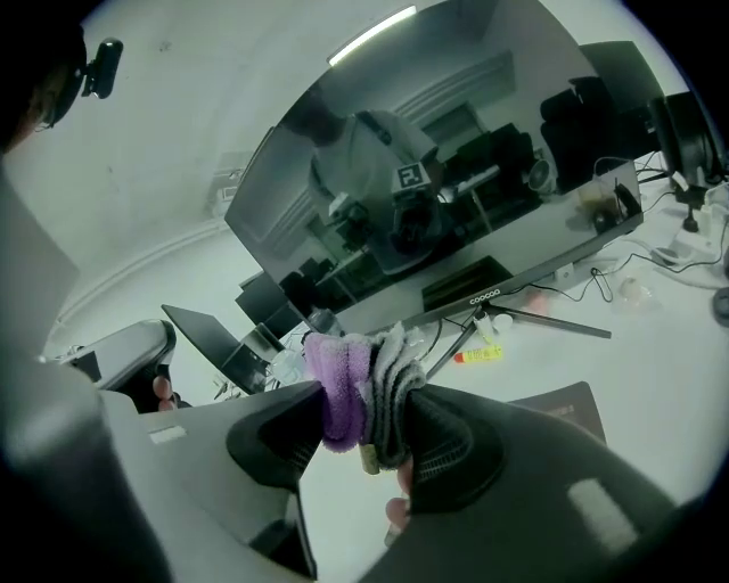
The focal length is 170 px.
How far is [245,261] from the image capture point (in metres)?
3.069

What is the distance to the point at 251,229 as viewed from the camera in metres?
0.265

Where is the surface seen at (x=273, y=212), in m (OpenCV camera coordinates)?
(-0.141, -0.129, 0.236)

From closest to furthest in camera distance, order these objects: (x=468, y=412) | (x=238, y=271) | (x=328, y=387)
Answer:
(x=468, y=412) < (x=328, y=387) < (x=238, y=271)

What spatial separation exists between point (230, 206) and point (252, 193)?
7.0 centimetres

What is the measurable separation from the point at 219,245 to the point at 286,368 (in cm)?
376.2

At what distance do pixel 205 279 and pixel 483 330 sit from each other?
3710mm

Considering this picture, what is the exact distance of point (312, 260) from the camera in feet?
0.864

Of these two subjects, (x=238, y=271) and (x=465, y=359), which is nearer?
(x=465, y=359)

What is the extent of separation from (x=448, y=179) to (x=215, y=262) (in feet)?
12.462

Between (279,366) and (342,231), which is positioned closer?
(342,231)

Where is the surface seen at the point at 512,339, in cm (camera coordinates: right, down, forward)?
(24.2, 7.4, 22.9)

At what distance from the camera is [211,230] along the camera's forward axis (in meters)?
2.443

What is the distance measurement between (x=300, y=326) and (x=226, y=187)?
3217 mm

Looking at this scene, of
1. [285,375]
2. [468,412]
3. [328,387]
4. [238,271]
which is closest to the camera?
[468,412]

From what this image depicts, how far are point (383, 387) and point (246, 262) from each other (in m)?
3.919

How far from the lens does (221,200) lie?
2.300 metres

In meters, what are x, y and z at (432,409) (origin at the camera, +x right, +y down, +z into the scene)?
(0.029, 0.049, 0.063)

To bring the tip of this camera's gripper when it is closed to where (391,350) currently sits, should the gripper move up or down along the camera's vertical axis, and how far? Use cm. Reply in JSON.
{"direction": "up", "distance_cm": 2.4}

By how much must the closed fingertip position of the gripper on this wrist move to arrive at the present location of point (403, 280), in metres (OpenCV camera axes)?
(0.062, -0.073, 0.132)

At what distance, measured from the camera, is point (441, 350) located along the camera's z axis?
31.8 centimetres

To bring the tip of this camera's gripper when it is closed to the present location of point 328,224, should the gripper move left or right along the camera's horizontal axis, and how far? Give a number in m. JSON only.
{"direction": "left", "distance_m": 0.042}

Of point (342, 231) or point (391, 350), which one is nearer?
point (391, 350)

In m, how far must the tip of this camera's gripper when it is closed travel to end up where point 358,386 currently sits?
0.027

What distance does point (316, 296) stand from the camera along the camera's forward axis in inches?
12.00

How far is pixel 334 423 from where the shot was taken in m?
0.080

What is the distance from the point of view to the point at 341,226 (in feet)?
0.725
